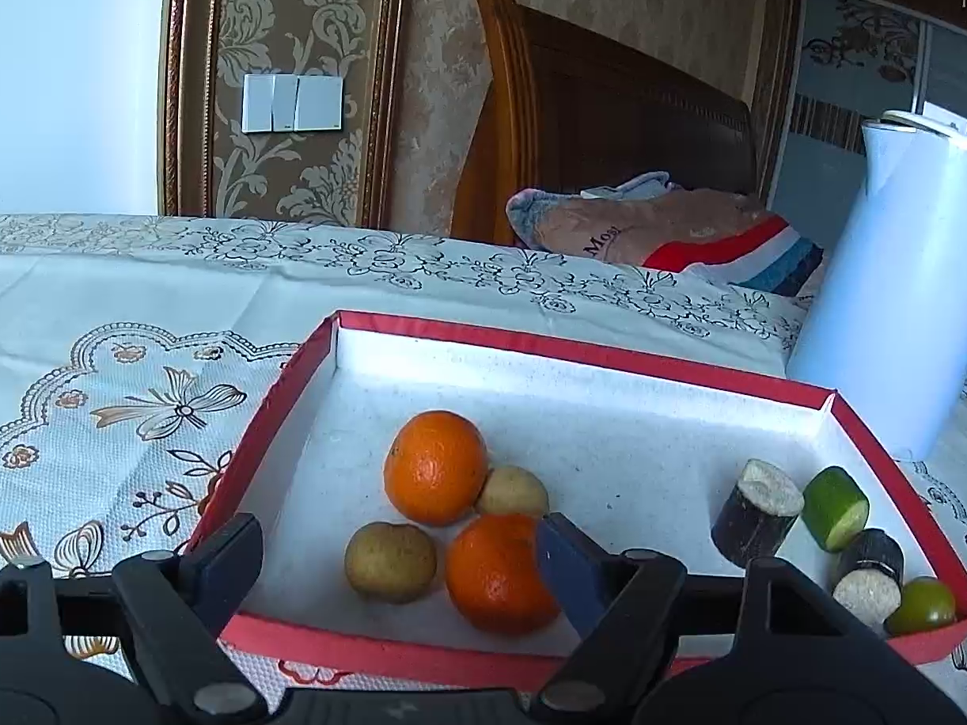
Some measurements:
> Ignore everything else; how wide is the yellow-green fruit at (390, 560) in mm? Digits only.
30
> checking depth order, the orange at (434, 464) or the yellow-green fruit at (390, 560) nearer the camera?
yellow-green fruit
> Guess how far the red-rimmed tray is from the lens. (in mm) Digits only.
292
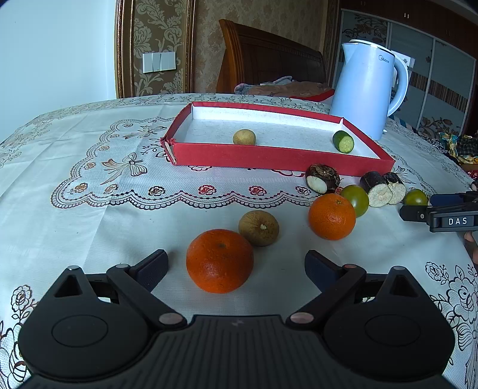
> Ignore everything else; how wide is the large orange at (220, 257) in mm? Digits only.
42
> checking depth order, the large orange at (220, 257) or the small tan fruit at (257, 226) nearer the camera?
large orange
